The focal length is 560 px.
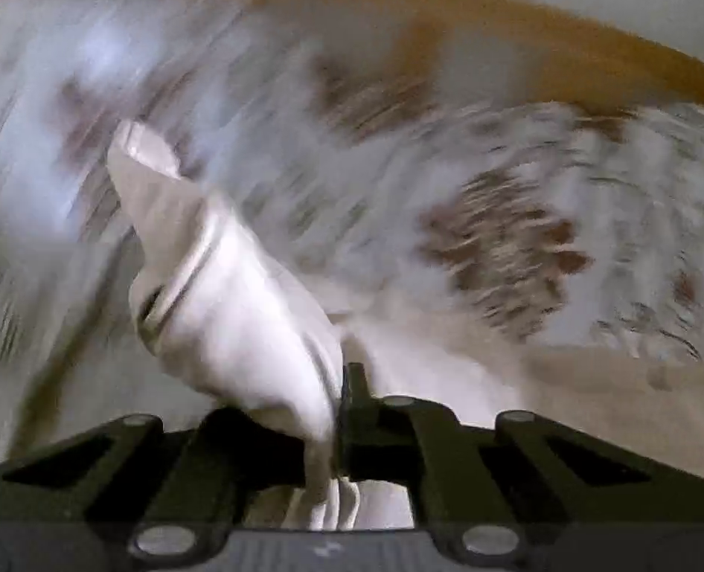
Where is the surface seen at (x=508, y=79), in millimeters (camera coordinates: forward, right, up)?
(638, 198, 255)

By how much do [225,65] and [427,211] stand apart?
0.24 m

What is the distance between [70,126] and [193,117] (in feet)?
0.39

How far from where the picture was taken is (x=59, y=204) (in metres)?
0.34

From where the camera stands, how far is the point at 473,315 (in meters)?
0.42

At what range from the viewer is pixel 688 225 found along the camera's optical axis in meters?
0.50

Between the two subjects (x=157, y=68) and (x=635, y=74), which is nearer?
(x=157, y=68)

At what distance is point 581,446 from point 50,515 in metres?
0.08

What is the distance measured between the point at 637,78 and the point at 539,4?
172 mm

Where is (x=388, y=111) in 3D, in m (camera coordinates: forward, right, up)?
(0.576, 0.041, 0.186)

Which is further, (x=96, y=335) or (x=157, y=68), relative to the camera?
(x=157, y=68)

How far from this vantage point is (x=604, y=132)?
587 mm

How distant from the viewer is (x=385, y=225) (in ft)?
1.52

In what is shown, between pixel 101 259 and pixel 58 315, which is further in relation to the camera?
pixel 101 259

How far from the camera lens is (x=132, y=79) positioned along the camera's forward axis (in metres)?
0.43

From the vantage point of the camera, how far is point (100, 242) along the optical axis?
345 millimetres

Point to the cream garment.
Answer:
[235, 297]

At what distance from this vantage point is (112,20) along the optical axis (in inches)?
17.33
